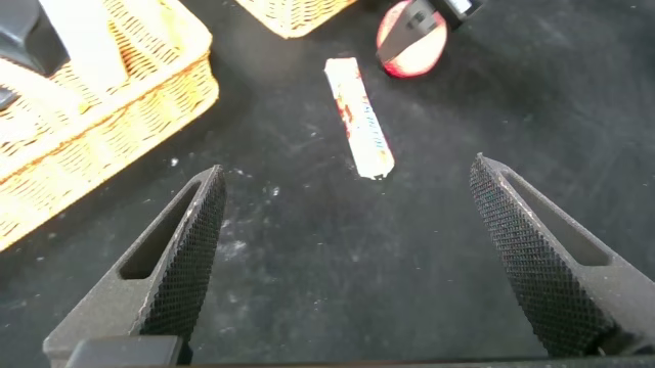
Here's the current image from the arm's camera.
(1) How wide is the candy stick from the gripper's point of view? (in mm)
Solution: 31 millimetres
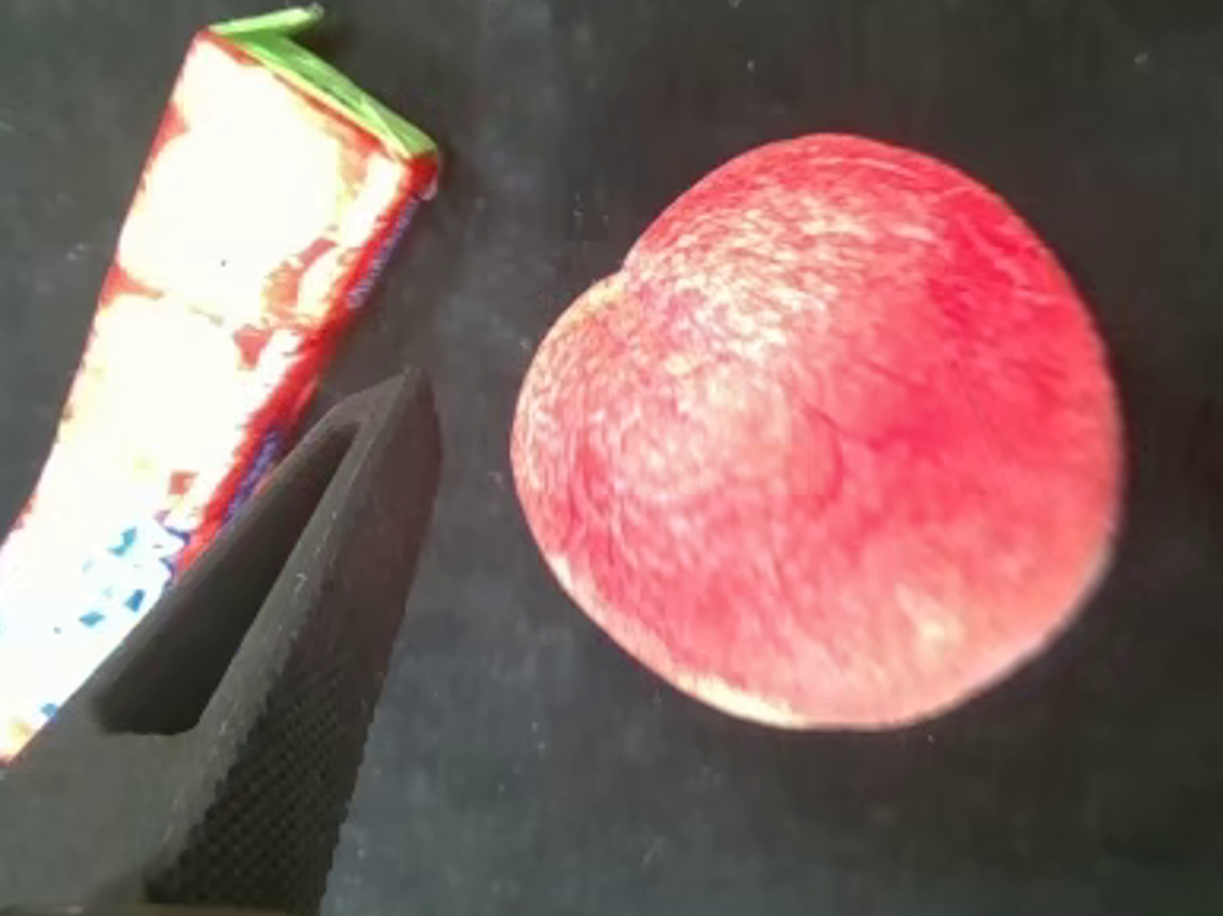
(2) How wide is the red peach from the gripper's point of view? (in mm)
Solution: 61 millimetres
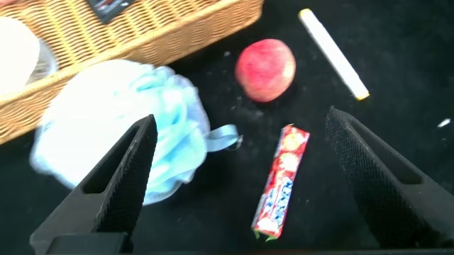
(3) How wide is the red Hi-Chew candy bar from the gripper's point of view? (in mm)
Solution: 29 millimetres
